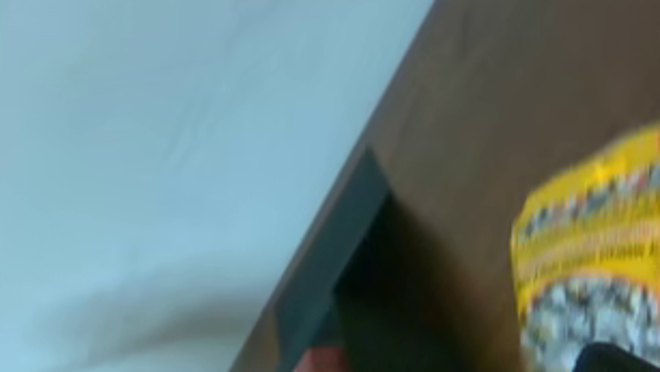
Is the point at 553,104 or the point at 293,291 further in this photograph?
the point at 293,291

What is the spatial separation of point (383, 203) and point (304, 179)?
0.159 meters

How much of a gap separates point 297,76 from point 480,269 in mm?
278

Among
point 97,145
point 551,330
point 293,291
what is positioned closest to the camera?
point 551,330

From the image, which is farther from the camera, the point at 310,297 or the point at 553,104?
the point at 310,297

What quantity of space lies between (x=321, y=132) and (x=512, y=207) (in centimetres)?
27.8

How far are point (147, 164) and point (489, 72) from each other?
1.077ft

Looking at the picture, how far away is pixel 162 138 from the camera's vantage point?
2.103 ft

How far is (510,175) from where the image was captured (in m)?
0.435

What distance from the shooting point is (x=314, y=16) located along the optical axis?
0.610m

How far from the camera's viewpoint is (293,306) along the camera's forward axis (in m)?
0.677

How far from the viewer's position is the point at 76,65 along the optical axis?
0.587m

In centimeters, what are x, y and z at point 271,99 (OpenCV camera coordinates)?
(-5.5, -8.0, 64.3)

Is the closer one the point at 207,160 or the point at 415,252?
the point at 415,252

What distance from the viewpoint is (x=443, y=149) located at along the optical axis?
0.513 meters

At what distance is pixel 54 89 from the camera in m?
0.594

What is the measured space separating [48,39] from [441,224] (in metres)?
0.360

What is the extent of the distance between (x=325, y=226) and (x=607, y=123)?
340mm

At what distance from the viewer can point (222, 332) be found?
30.67 inches

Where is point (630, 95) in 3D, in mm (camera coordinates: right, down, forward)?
(146, -45, 367)

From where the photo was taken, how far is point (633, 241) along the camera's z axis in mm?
306

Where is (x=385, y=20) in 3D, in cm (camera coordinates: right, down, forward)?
(4.8, -14.7, 62.4)

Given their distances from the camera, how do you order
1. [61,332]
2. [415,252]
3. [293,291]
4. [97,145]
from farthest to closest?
1. [61,332]
2. [293,291]
3. [97,145]
4. [415,252]
